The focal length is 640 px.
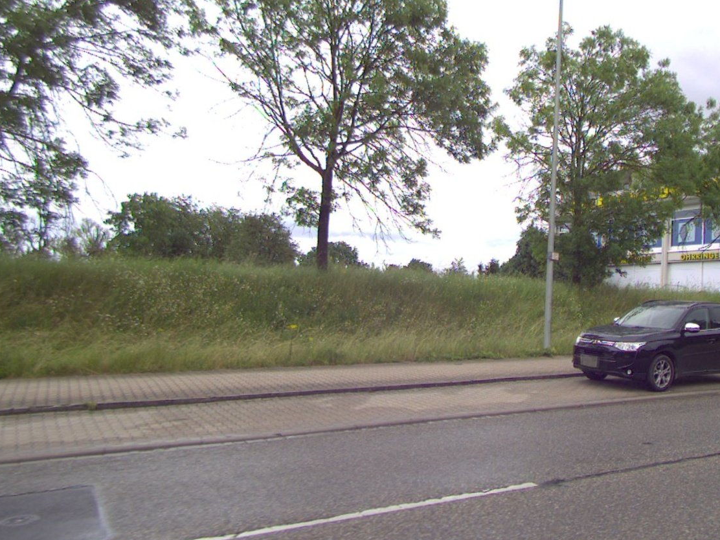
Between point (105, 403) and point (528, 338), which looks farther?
point (528, 338)

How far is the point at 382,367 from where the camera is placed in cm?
1295

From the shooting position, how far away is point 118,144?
15.8 meters

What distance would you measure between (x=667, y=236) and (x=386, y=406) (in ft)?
152

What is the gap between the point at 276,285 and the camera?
18302mm

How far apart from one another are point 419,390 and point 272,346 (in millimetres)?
4210

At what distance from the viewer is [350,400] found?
9981mm

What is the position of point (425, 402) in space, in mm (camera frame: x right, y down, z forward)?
(1015, 1977, 9776)

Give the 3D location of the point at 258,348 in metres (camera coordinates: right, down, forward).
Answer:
(-2.12, 1.61, 13.77)

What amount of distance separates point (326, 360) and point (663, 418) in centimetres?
751

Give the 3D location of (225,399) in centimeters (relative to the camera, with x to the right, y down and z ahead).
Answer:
(-204, 191, 996)

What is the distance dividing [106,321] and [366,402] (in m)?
7.91

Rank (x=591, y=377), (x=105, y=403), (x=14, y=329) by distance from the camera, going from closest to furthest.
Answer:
(x=105, y=403), (x=591, y=377), (x=14, y=329)

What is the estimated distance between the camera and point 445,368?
1301 centimetres

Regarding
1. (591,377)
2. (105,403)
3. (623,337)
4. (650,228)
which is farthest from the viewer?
(650,228)

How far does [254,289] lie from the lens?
1775 cm

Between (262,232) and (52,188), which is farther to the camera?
(262,232)

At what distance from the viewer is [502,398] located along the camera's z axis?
1015 cm

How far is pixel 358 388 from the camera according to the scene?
10997mm

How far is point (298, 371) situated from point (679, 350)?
24.2 ft

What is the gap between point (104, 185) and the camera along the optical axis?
17.0 metres

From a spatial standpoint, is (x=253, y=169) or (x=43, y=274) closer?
(x=43, y=274)

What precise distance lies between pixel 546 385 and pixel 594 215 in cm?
1455
